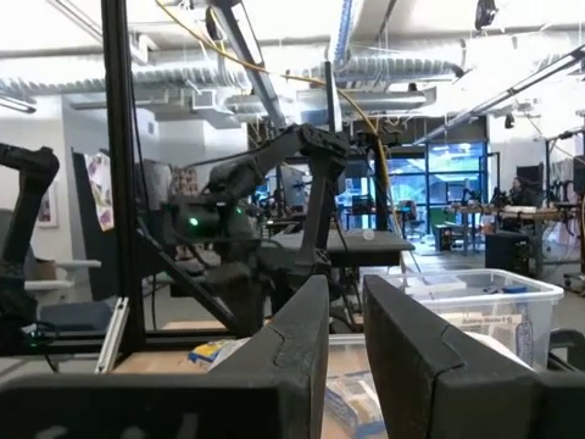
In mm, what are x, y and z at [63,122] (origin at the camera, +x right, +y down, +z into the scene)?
(-2664, -1133, 4726)

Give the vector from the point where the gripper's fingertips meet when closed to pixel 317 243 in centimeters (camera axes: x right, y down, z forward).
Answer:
(3.3, 2.7, 65.2)

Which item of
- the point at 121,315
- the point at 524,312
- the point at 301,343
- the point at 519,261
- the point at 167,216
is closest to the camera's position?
the point at 301,343

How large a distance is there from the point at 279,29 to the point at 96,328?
3.929 m

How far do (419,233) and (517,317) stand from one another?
5243 mm

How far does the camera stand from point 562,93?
16.385 feet

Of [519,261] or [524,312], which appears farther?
[519,261]

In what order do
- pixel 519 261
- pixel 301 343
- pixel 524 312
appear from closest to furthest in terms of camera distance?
1. pixel 301 343
2. pixel 524 312
3. pixel 519 261

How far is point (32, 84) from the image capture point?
14.227ft

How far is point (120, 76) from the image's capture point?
29.32 inches

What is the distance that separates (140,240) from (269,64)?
13.178 ft

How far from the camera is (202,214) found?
0.583 metres

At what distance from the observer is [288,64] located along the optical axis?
4370 millimetres

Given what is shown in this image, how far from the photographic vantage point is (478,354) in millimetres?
62

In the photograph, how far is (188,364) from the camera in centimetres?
70.5

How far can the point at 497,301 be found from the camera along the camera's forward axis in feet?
1.456

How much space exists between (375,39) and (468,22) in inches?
37.46

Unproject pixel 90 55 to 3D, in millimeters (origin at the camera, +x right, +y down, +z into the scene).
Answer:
(-2128, -1736, 4266)

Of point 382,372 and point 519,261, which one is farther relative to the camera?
point 519,261

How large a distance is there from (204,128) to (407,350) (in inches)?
226.09

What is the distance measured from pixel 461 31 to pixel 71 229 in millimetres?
4759

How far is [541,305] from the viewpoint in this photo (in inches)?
17.72

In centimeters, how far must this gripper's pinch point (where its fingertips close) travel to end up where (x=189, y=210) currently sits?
49.1

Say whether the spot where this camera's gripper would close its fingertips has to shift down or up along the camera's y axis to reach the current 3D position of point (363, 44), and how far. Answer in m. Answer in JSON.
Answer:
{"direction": "up", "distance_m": 1.951}

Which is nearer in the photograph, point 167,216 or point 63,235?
point 167,216

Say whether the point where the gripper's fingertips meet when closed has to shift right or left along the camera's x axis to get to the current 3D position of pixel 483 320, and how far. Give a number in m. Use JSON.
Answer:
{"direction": "right", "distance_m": 0.204}

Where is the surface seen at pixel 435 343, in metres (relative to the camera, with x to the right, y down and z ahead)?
(0.025, 0.021, 0.066)
